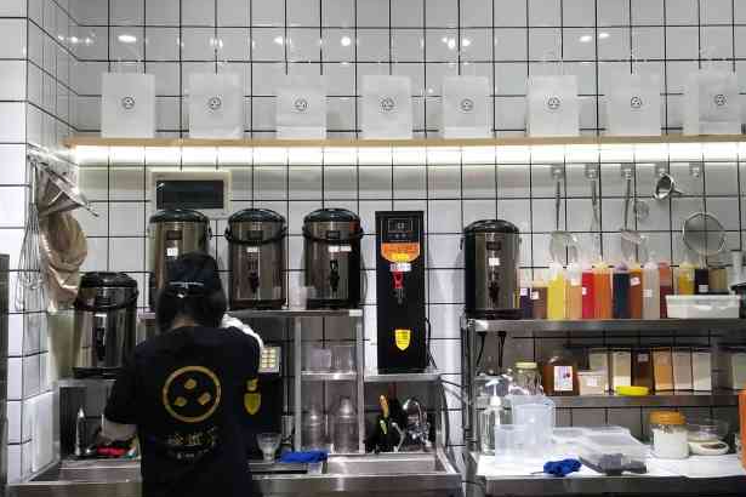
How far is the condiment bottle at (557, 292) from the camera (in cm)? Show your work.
Edges: (556, 263), (556, 321)
True size ~ 23.5 cm
Apparent size = 321 - 263 = 58 px
Focal length ~ 850 px
Distance = focal length * true size / apparent size = 850 * 23.5 / 58 = 344.4 cm
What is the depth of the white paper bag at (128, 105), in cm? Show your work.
Edges: (128, 71), (128, 139)
True size ~ 28.4 cm
Apparent size = 139 - 71 = 68 px
Distance = focal length * true size / apparent size = 850 * 28.4 / 68 = 355.0 cm
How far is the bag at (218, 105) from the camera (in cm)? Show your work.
Edges: (214, 71), (214, 139)
True size ~ 28.7 cm
Apparent size = 139 - 71 = 68 px
Distance = focal length * true size / apparent size = 850 * 28.7 / 68 = 358.8 cm
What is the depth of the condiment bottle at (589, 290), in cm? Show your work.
Edges: (588, 268), (589, 319)
True size ~ 21.0 cm
Apparent size = sqrt((589 - 588)**2 + (319 - 268)**2) = 51 px
Distance = focal length * true size / apparent size = 850 * 21.0 / 51 = 350.0 cm
